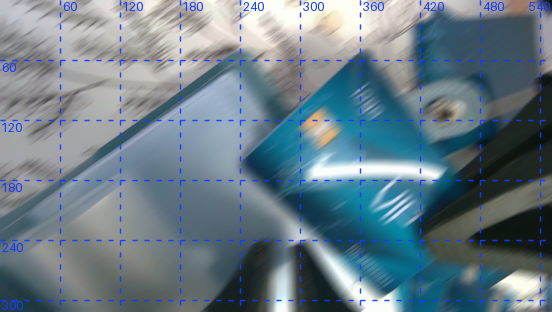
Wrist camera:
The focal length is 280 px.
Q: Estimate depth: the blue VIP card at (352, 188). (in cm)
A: 9.8
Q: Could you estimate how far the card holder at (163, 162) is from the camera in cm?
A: 9.3
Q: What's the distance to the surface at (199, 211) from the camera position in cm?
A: 9.8
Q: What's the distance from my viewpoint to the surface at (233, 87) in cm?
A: 9.8
